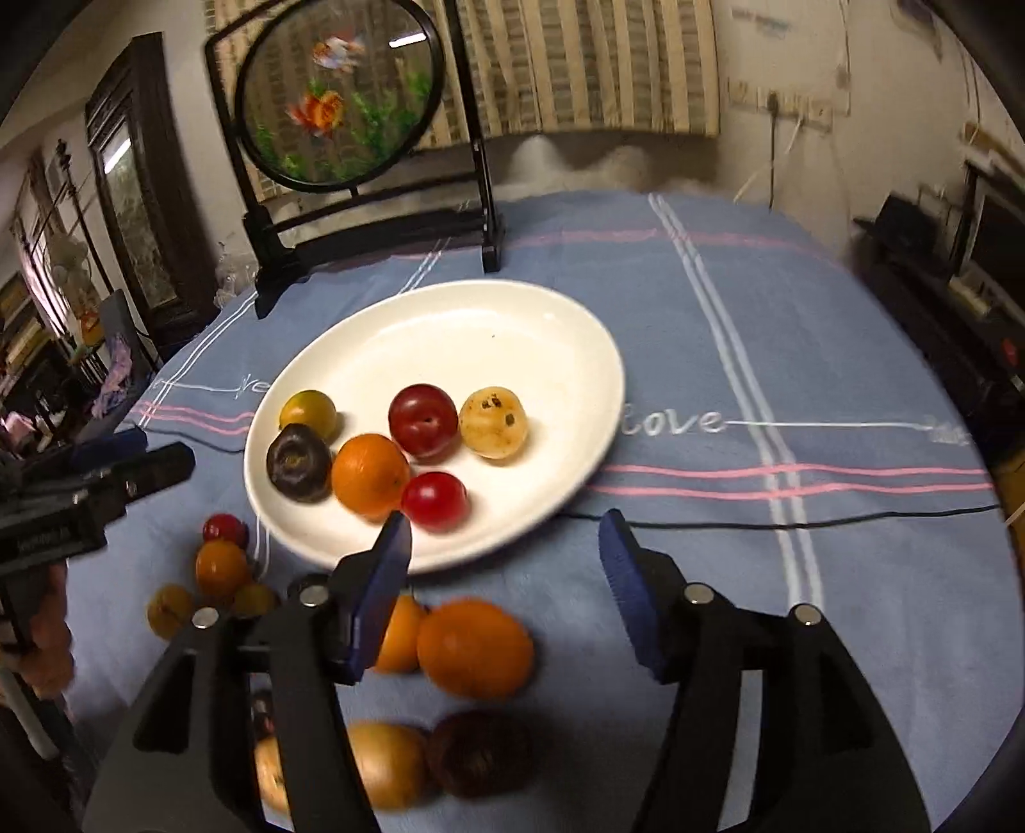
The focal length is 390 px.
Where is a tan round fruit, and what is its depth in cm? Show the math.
Pixel: (492, 418)
Edges: (479, 390), (506, 457)
Span in pixels = sqrt((506 - 479)^2 + (457 - 390)^2) = 72 px
Real span: about 3.9 cm
Distance from the camera = focal length * real span / span in pixels = 390 * 3.9 / 72 = 21.1 cm
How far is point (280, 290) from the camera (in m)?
0.50
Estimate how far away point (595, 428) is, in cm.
20.4
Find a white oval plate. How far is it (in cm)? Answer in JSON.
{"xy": [464, 336], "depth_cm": 31.5}
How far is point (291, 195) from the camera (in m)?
1.05
